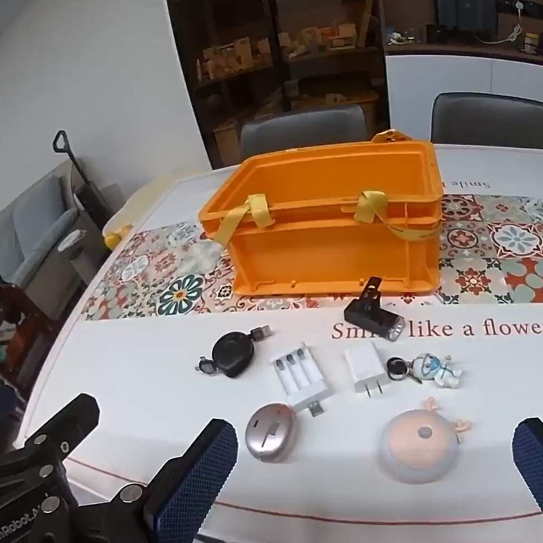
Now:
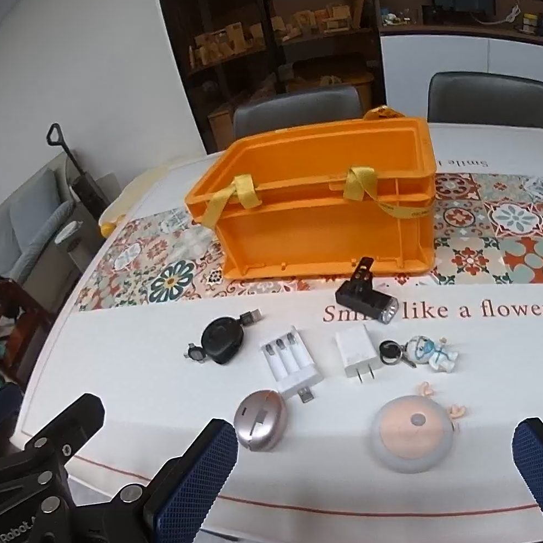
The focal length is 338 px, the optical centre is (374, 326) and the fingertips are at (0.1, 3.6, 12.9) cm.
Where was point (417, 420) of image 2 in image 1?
[424, 433]
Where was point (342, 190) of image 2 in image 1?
[353, 212]
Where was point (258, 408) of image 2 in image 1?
[270, 420]
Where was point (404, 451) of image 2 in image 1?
[411, 462]
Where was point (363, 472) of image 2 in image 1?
[371, 482]
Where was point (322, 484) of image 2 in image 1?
[331, 493]
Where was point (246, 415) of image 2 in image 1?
[258, 427]
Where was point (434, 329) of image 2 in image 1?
[439, 347]
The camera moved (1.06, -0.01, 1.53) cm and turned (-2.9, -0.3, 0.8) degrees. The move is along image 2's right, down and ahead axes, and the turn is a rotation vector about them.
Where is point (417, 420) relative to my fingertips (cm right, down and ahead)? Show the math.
Same point in image 1: (424, 433)
Lens distortion: small
With the camera's turn undone = (424, 433) rotated by (2.9, 0.3, -0.8) degrees = (426, 414)
Disparity in x = 426 - 417 = 9 px, too small to triangulate
Depth ≈ 27.6 cm
Right of the camera ≈ 3.6 cm
Down from the camera ≈ 8.0 cm
From the fingertips = (right, down, depth) - fingertips = (3.6, 8.0, 27.6) - (0.1, 3.6, 12.9) = (3.5, 4.4, 14.7) cm
Between the fingers? no
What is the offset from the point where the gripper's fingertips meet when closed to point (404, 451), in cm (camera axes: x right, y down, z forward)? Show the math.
Same point in image 1: (411, 462)
Lens distortion: too large to triangulate
Depth ≈ 26.6 cm
Right of the camera ≈ 2.4 cm
Down from the camera ≈ 10.4 cm
From the fingertips = (right, down, depth) - fingertips = (2.4, 10.4, 26.6) - (0.1, 3.6, 12.9) = (2.3, 6.8, 13.7) cm
Between the fingers? no
